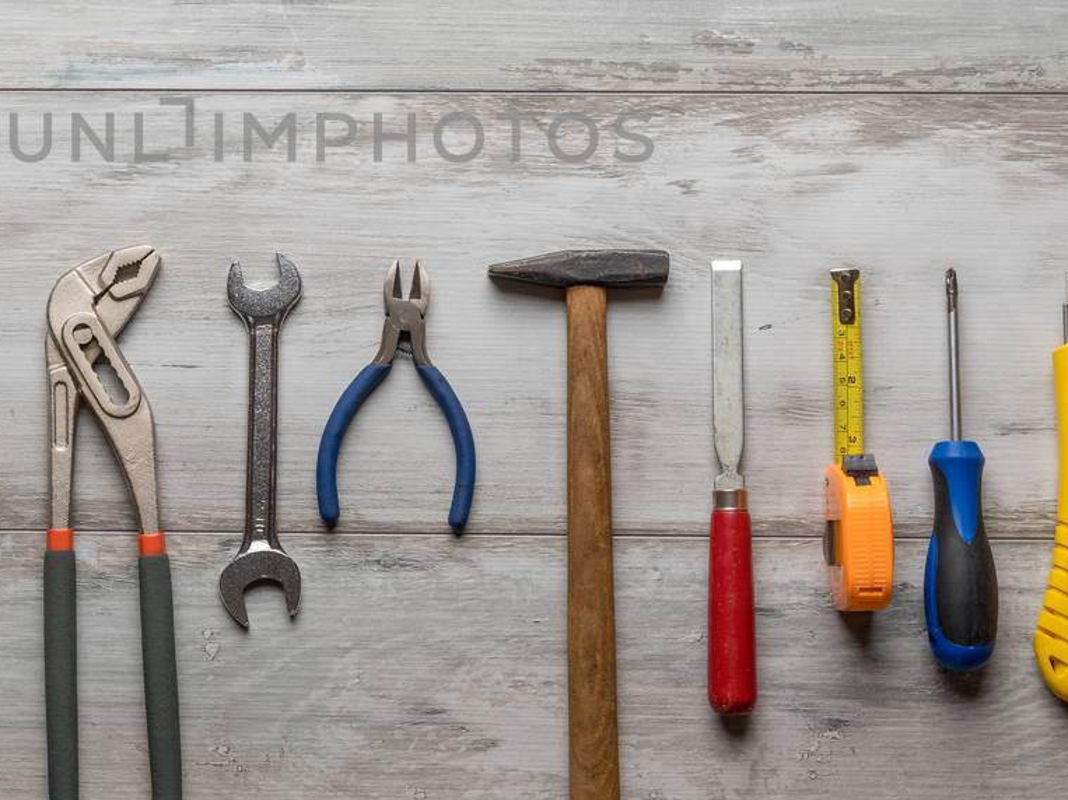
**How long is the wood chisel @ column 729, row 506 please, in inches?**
Somewhere around 8.1 in.

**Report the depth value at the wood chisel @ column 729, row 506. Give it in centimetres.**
Estimated at 91.7 cm.

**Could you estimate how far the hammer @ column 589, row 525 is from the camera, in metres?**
0.913 m.

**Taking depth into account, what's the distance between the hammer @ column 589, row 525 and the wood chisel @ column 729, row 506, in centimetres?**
I'd say 6.6 cm.

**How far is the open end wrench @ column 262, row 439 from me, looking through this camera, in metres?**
The camera is 0.922 m from the open end wrench @ column 262, row 439.

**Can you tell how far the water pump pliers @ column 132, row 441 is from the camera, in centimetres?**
The depth is 92.1 cm.

